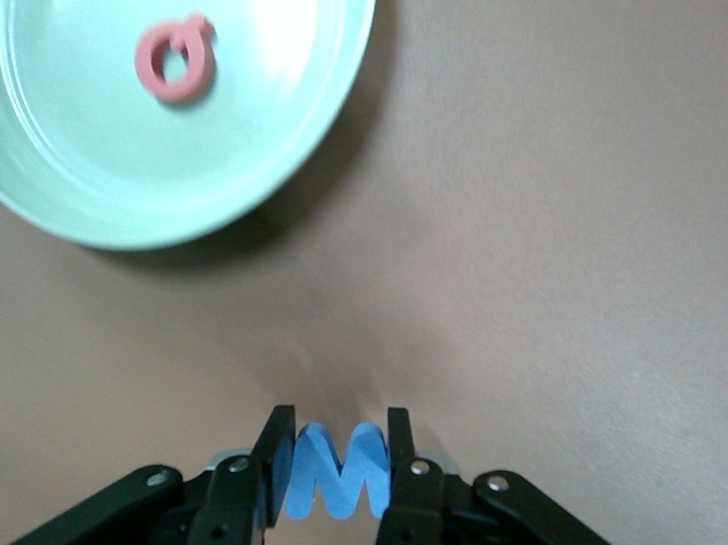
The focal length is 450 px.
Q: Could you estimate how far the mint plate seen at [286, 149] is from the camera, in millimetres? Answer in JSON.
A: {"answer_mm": 175}
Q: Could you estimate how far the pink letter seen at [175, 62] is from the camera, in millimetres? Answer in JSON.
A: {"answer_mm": 191}
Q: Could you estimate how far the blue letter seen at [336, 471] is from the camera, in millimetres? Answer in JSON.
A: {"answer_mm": 142}
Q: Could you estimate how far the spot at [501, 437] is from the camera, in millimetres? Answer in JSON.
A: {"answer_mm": 177}
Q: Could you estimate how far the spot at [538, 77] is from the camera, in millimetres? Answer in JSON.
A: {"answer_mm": 170}
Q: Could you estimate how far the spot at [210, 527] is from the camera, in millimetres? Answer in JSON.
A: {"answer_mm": 86}
